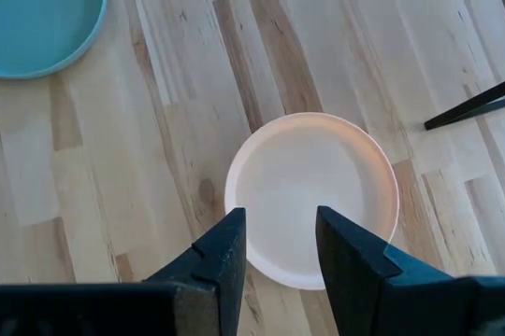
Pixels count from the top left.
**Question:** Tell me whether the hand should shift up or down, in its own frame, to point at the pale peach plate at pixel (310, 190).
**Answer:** Down

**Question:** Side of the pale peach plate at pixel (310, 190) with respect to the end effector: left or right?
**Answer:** Right

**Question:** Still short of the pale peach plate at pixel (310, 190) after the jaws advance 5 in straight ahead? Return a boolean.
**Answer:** True

